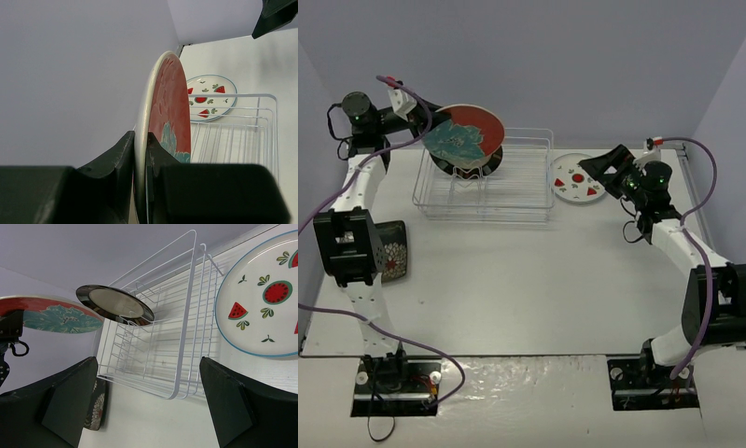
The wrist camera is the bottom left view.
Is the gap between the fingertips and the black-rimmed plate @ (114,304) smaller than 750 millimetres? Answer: yep
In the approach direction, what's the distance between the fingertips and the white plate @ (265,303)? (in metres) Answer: About 0.157 metres along the axis.
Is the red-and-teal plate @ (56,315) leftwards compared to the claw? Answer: yep
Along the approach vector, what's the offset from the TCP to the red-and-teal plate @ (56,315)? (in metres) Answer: Close to 0.208 metres.
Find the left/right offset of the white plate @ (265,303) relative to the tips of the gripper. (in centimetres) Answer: Probably 19.6 centimetres to the right.
